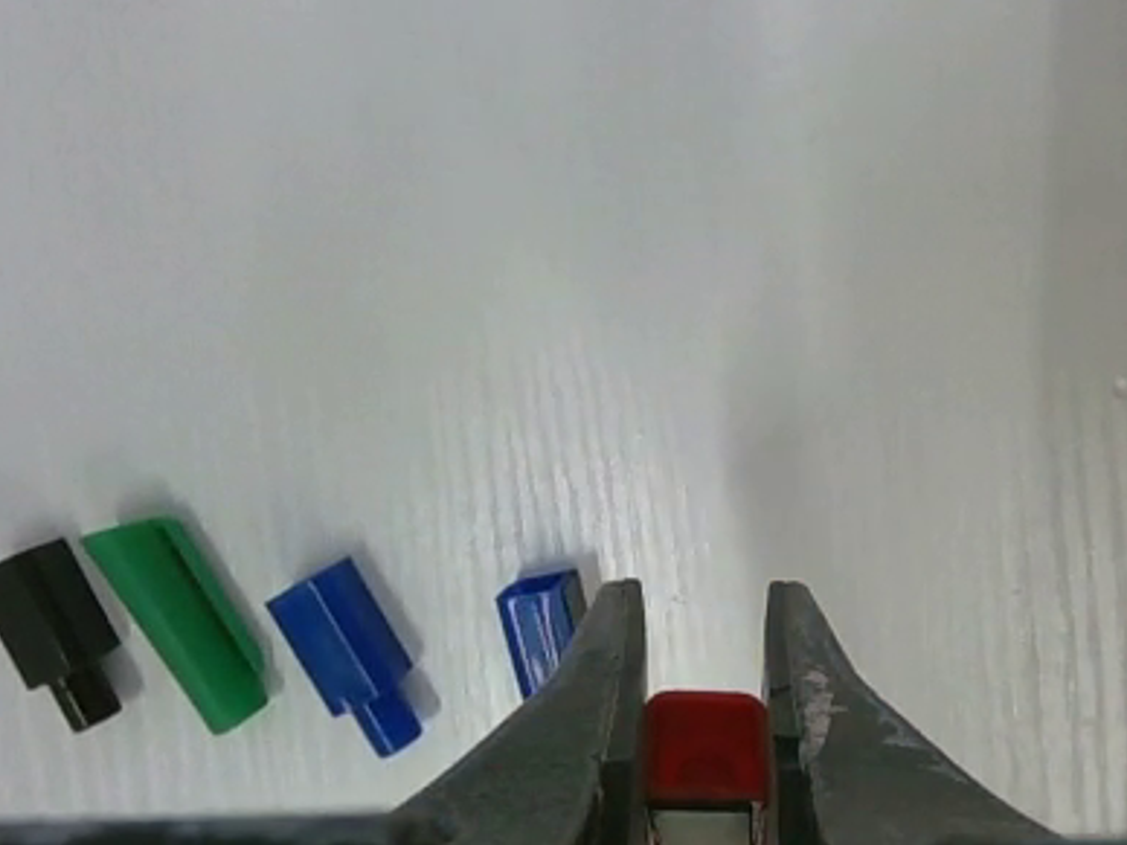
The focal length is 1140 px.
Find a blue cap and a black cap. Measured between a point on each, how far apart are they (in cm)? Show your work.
Blue cap: at (335, 622), depth ≈ 19.0 cm
Black cap: at (45, 608), depth ≈ 19.6 cm
Offset across the image ≈ 5.3 cm
Depth offset = 19.6 − 19.0 = 0.6 cm
Total distance = √(offset across the image² + depth offset²) = √(5.3² + 0.6²) = 5.3 cm
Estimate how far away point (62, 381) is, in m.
0.198
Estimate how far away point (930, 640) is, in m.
0.191
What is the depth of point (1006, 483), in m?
0.185
